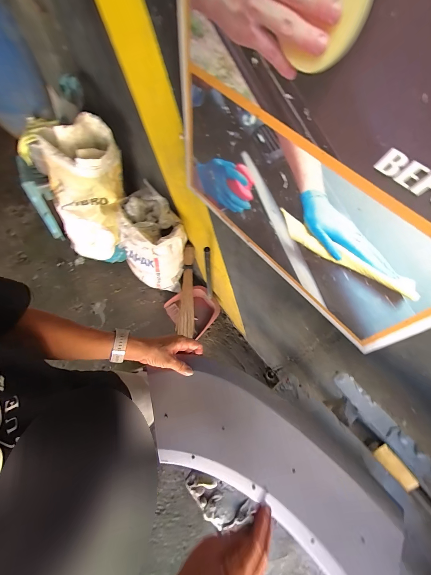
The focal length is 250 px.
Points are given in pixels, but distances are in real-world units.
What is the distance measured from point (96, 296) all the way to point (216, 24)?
1486mm

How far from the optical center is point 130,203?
4.084 ft

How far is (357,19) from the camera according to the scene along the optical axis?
0.32 metres

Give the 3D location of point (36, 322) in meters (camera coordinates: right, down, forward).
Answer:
(-0.298, 0.058, 0.413)

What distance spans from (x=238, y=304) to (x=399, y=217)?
0.94 m

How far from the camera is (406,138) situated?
342 millimetres

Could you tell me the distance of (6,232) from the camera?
180.5 centimetres

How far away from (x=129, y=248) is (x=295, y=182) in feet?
3.22

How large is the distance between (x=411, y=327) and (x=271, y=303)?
0.56 meters

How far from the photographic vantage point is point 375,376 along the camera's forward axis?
751 mm

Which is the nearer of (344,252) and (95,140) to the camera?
(344,252)

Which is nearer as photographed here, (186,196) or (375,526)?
(375,526)

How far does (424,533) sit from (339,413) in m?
0.23

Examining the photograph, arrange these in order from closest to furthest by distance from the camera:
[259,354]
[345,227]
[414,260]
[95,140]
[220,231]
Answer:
[414,260] < [345,227] < [220,231] < [95,140] < [259,354]

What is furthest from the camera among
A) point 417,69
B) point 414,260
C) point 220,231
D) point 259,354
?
point 259,354

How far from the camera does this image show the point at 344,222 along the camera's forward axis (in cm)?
48.7

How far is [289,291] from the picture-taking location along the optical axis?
0.86 meters

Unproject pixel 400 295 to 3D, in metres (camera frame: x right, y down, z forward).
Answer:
(0.360, 0.016, 0.482)

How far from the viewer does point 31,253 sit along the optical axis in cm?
170.8

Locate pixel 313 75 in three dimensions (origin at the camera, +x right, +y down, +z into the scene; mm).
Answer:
(156, -335, 391)

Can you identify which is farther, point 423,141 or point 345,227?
point 345,227

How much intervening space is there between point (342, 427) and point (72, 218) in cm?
153.7

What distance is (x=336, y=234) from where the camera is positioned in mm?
512
